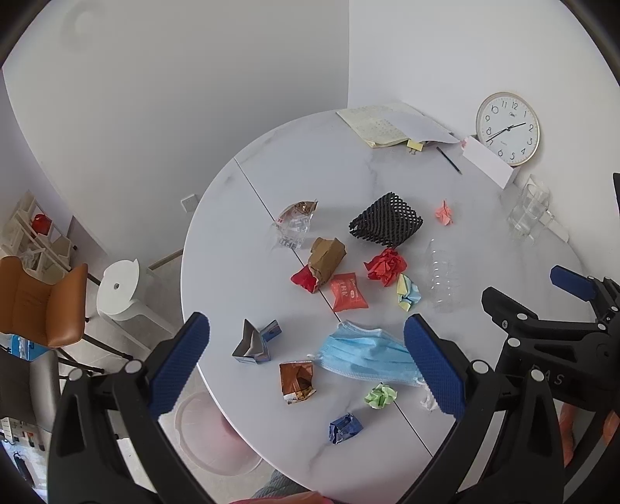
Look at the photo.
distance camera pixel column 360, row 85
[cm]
103.3 centimetres
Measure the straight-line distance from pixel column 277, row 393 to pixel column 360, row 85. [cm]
137.2 centimetres
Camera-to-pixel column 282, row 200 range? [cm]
53.5 centimetres
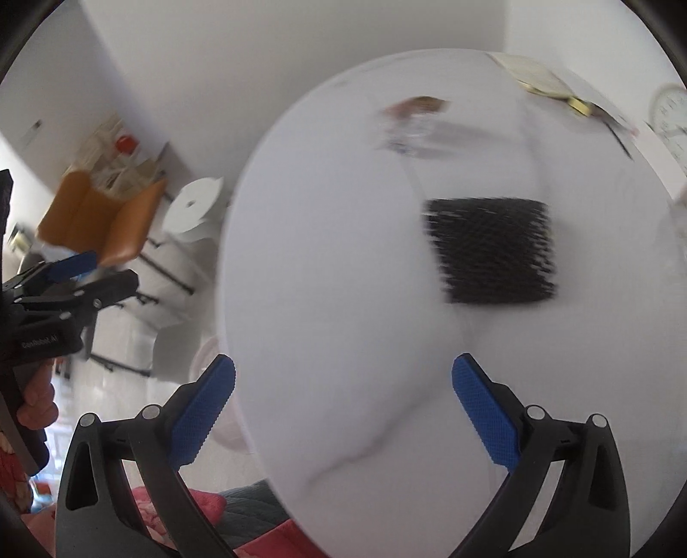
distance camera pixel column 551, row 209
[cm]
25.3 centimetres
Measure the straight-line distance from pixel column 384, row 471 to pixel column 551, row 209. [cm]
35.5 centimetres
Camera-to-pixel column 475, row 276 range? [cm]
21.9 centimetres
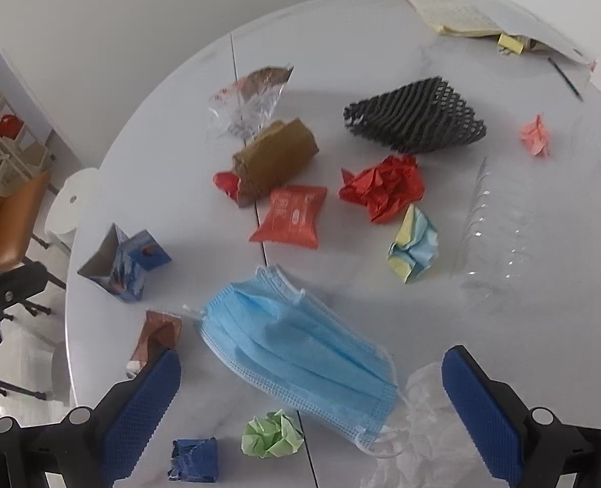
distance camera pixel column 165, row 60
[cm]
95.6 centimetres
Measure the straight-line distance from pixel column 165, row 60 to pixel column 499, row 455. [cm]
129.5 centimetres
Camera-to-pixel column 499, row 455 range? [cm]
5.8 centimetres
